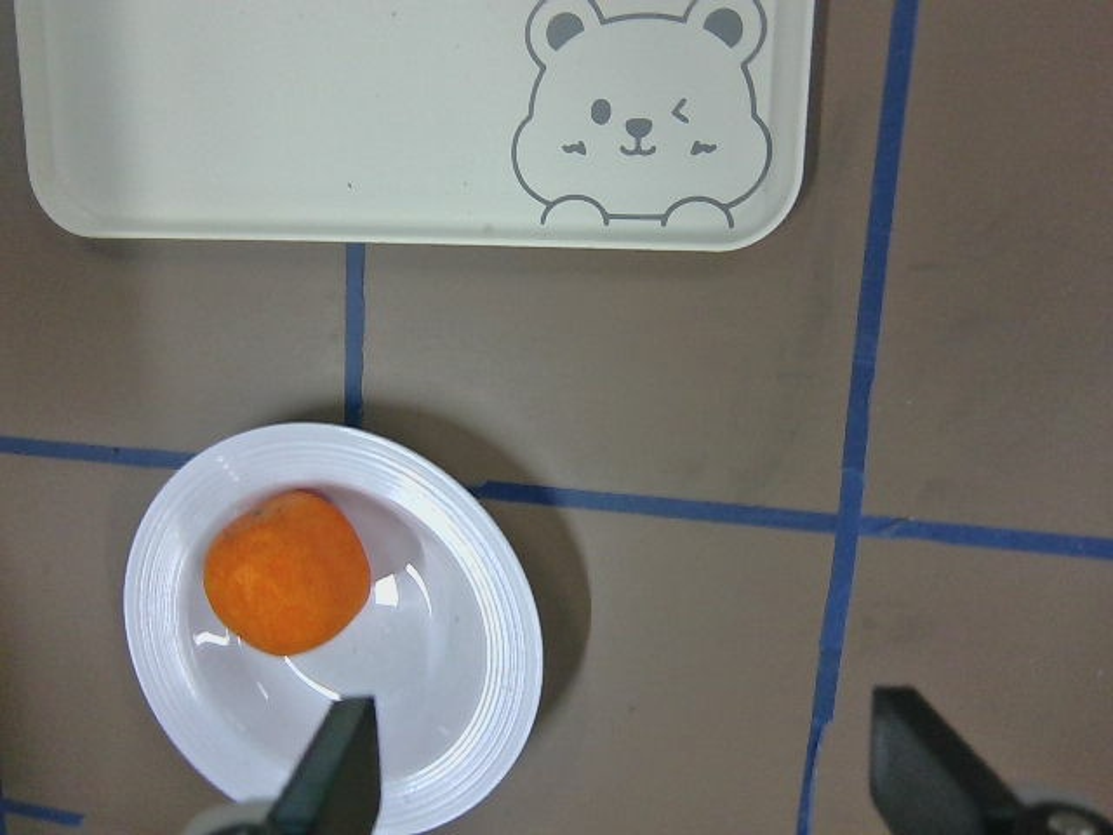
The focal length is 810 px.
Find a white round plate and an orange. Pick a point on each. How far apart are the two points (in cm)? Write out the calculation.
White round plate: pixel (442, 644), depth ≈ 42.1 cm
Orange: pixel (287, 569), depth ≈ 36.1 cm
Gap in the image plane ≈ 7.9 cm
Depth gap = 42.1 − 36.1 = 6.0 cm
Straight-line distance = √(gap in the image plane² + depth gap²) = √(7.9² + 6.0²) = 9.9 cm
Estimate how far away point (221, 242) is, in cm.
40.7
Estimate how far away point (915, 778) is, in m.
0.127
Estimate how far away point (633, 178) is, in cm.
36.4
